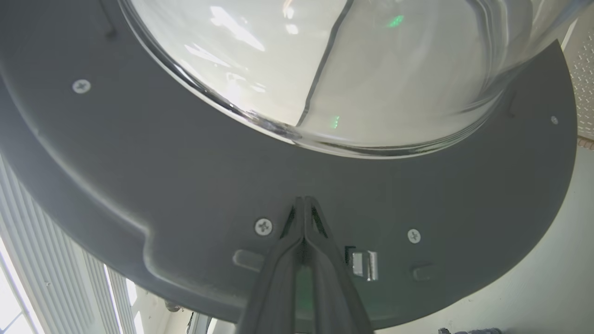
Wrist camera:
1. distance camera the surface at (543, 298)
12.9in
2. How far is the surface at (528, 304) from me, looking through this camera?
13.5in
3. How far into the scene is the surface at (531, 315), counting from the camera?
13.1in
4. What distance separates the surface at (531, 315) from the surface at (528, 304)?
0.7in
